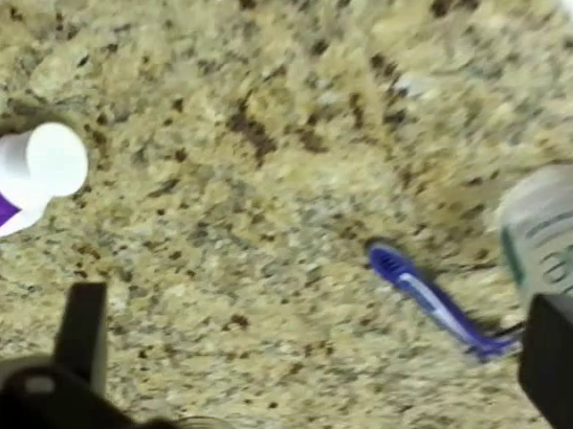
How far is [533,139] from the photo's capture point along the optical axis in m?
0.369

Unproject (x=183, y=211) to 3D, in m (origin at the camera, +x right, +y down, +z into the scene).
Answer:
(-0.051, -0.001, 0.374)

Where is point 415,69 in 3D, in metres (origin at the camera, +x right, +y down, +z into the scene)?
(0.053, -0.061, 0.333)

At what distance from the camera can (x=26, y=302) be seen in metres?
0.411

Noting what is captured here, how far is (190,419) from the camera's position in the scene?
51.0cm

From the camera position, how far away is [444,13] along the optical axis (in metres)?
0.316

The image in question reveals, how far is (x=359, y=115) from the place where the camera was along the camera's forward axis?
0.345 metres

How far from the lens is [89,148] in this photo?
1.119ft

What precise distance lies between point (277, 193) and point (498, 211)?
0.111m

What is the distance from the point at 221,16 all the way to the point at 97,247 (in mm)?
145

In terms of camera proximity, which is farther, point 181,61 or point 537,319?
point 181,61

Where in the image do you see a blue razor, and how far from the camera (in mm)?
(428, 297), 417 mm

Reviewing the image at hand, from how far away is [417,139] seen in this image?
1.176 ft

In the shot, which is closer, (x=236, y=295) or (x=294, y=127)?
(x=294, y=127)

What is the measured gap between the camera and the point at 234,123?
0.341 m

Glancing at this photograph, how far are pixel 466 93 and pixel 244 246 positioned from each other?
0.427 ft

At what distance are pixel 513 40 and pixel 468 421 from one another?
299mm
